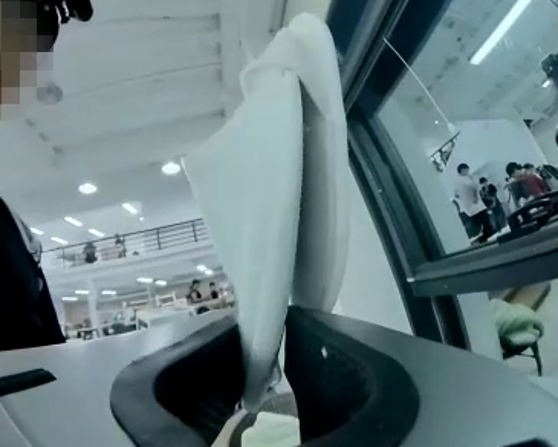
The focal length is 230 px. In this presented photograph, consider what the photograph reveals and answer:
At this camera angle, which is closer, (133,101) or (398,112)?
(398,112)

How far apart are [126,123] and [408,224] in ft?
7.978

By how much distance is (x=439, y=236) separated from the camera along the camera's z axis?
0.848 m

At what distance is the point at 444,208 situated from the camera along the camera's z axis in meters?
0.890

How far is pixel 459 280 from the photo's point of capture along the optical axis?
1.937 ft

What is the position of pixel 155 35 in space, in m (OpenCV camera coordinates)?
(-0.876, -1.310, 1.197)

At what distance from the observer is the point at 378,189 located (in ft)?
2.872

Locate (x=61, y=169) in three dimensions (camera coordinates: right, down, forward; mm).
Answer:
(-2243, -503, 1795)

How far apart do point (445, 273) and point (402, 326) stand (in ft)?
0.928

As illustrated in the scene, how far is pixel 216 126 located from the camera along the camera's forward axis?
2.200 metres

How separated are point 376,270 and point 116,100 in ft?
7.471

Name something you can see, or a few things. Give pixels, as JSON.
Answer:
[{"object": "slipper", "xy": [283, 190]}]

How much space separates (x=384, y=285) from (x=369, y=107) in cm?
74.9

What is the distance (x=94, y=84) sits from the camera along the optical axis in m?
1.342

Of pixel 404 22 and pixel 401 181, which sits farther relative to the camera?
pixel 401 181

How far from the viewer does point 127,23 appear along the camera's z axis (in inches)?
40.55

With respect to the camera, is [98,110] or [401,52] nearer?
[401,52]

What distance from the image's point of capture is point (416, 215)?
85.9 centimetres
